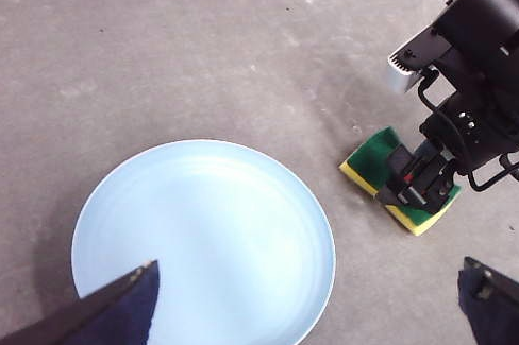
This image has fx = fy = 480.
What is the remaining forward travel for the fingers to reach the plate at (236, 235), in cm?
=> 24.9 cm
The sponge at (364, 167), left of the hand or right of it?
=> right
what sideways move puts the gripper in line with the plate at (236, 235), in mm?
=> left 62 mm
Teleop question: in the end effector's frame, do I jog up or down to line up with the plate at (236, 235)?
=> down
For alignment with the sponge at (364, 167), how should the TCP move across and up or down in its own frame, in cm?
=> right 5.3 cm, down 8.4 cm
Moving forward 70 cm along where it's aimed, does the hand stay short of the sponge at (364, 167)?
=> no
